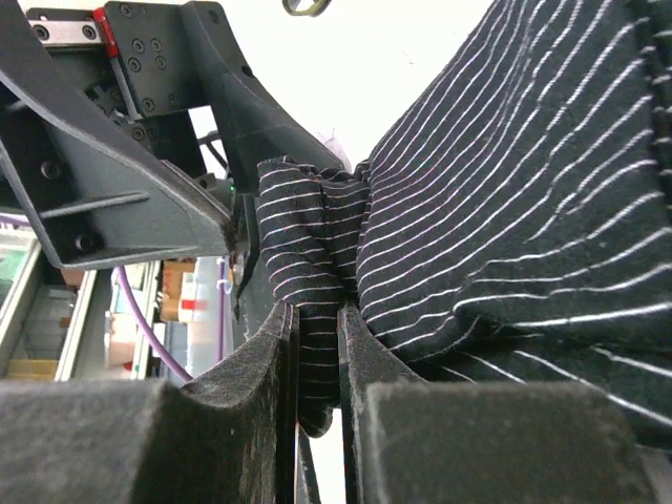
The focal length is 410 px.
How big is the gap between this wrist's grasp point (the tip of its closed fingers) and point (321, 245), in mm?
26

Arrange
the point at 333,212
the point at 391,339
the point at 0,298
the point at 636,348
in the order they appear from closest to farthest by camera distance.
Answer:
the point at 636,348, the point at 391,339, the point at 333,212, the point at 0,298

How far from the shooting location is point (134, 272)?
2.62 meters

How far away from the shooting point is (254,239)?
346 mm

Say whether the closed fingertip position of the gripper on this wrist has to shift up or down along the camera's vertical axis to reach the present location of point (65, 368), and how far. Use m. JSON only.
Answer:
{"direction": "down", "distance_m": 0.659}

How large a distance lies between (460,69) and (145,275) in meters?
2.84

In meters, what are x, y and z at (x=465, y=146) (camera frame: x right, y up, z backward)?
(0.032, 0.027, -0.102)

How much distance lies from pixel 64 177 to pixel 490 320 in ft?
0.53

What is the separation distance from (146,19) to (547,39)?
187 mm

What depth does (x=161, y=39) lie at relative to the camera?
7.82 inches

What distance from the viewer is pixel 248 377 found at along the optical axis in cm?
7.7

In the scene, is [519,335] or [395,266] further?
[395,266]

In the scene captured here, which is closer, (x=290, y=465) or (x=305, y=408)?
(x=290, y=465)

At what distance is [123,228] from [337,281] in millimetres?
86

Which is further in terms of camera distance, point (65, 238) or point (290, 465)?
point (65, 238)

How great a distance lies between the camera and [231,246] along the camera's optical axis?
0.14 metres

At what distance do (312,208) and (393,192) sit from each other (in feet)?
0.10

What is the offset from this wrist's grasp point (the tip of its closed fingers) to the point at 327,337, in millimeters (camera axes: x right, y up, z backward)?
(2, -6, 23)

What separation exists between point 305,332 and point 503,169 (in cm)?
7.3

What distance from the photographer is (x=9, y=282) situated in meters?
2.69

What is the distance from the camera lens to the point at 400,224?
0.394ft

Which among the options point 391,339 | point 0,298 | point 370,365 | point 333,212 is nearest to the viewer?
point 370,365

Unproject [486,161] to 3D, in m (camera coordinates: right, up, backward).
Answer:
(0.034, 0.022, -0.094)

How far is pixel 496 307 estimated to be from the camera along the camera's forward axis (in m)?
0.08

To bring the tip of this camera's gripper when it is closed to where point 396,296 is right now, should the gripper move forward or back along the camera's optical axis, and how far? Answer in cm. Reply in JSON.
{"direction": "back", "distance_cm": 3.7}

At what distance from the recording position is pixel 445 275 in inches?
3.99

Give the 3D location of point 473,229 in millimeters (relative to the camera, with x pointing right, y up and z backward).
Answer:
(31, 6, -96)
